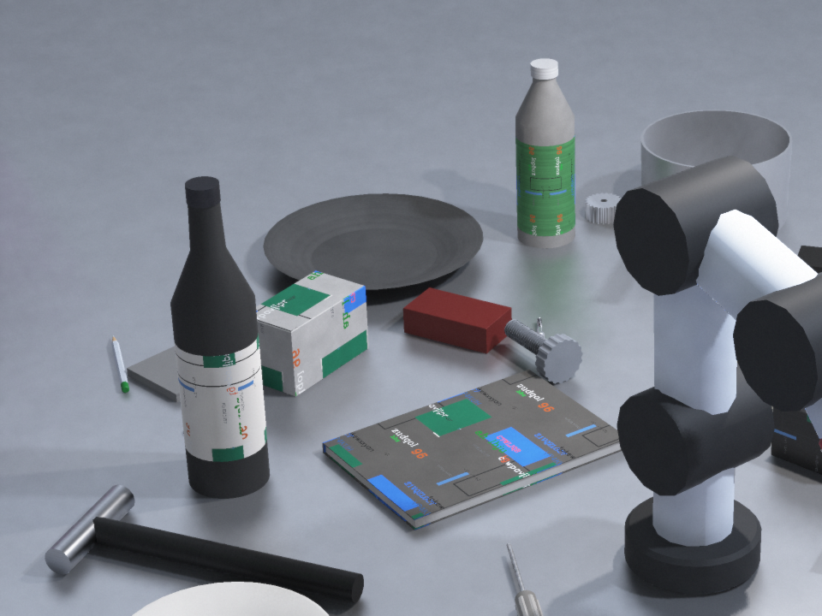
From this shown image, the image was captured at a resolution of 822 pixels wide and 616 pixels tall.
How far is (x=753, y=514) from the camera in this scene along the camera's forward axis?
1.847m

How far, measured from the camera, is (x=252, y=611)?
5.874 ft

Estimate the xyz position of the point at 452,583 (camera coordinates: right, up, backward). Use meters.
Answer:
(0.036, -0.237, -1.833)

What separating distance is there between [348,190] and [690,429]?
0.913 metres

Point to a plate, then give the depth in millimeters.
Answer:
[374, 239], 2430 millimeters

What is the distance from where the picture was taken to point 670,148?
2498 mm

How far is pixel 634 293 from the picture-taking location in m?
2.298

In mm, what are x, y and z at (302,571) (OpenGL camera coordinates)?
(-92, -224, -1818)

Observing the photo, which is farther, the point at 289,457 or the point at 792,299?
the point at 289,457

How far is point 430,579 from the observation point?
184.0 cm

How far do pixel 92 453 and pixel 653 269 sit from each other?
2.078 feet

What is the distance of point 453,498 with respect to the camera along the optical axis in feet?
6.334

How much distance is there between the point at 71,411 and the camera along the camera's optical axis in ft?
6.961

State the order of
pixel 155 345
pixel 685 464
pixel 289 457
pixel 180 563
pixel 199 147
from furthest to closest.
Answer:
pixel 199 147, pixel 155 345, pixel 289 457, pixel 180 563, pixel 685 464

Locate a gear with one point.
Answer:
[601,208]

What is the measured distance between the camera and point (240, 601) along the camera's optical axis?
5.895ft

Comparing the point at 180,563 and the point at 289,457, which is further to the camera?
the point at 289,457

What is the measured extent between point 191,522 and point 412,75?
1.097m

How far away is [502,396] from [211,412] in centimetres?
31.4
